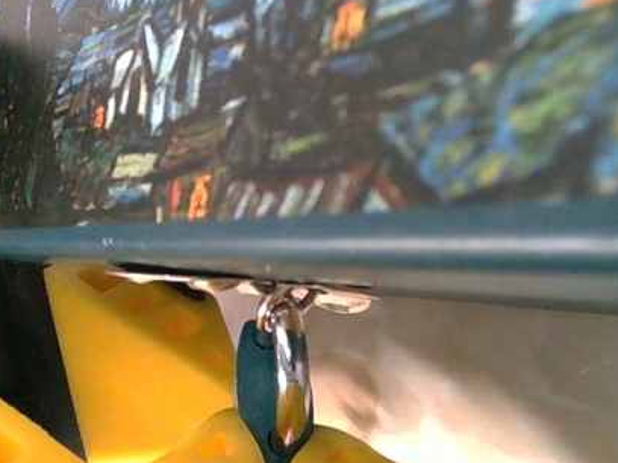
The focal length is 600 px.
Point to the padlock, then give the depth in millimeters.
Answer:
(277,385), 89 millimeters

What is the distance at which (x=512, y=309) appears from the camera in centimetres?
11.6

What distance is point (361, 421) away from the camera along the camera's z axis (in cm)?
14.1

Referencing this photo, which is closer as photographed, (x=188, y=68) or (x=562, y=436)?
(x=188, y=68)

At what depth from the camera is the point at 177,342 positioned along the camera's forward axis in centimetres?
12.8

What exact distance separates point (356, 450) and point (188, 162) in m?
0.05

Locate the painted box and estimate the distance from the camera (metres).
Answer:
[426, 44], 0.044 metres

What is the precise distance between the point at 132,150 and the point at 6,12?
0.189 feet

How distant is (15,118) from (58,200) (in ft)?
0.08

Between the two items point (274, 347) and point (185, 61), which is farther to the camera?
point (274, 347)

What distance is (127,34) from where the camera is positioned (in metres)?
0.07

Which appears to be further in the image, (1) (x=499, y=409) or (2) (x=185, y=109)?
(1) (x=499, y=409)

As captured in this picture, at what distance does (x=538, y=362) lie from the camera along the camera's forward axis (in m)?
0.11

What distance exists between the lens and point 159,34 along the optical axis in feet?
0.22

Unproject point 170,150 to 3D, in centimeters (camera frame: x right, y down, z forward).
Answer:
(-1.5, -0.9, 6.3)

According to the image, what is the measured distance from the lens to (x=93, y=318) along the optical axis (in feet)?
0.43

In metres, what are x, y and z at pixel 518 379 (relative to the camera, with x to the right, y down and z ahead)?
(0.039, 0.027, 0.112)

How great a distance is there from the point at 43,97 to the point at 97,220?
0.093 ft

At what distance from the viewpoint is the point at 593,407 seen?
0.10m
